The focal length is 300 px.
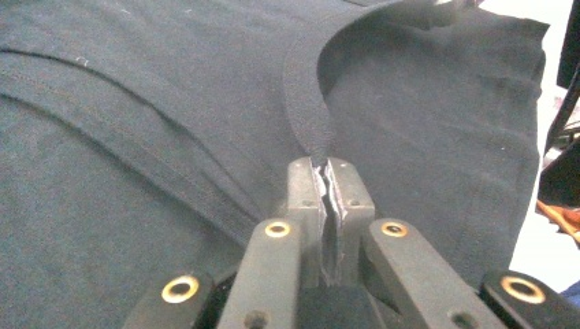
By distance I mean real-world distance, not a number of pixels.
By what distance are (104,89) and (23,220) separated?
0.076 metres

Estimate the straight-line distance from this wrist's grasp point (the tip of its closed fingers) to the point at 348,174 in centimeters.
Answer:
2.0

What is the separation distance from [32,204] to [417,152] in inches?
7.67

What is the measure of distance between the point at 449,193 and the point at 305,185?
0.355ft

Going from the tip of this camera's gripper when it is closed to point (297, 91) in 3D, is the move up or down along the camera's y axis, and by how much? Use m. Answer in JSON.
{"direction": "up", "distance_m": 0.048}

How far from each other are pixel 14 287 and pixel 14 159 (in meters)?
0.051

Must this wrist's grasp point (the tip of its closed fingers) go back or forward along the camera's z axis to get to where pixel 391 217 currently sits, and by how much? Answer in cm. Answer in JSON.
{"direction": "forward", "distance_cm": 3.5}

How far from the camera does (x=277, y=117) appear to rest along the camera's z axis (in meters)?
0.169

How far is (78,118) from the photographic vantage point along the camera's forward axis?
5.73 inches

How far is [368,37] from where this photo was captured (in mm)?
225

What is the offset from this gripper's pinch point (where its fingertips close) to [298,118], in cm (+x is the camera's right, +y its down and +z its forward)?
(-0.5, -3.1, 4.1)

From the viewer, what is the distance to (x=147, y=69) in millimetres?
177

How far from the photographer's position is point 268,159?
0.151 meters

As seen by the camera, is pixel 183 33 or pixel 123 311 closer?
pixel 123 311

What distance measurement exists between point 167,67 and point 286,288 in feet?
0.548

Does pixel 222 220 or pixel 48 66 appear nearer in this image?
pixel 222 220

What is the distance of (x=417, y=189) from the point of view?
0.161 m

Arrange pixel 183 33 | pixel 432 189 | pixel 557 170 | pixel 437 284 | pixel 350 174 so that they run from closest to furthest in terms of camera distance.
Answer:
pixel 437 284 → pixel 350 174 → pixel 432 189 → pixel 183 33 → pixel 557 170

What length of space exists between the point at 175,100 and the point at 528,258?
299 millimetres

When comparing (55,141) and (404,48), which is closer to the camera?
(55,141)

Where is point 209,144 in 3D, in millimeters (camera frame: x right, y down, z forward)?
(-40, -10, 148)

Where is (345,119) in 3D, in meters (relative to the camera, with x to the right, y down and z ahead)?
(0.034, -0.027, 0.184)

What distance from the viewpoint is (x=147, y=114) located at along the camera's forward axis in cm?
15.9

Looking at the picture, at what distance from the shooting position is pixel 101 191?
0.400 ft

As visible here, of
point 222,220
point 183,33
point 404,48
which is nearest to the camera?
point 222,220

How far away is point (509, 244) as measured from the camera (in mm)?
150

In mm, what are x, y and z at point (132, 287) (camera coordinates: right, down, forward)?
(-64, 49, 119)
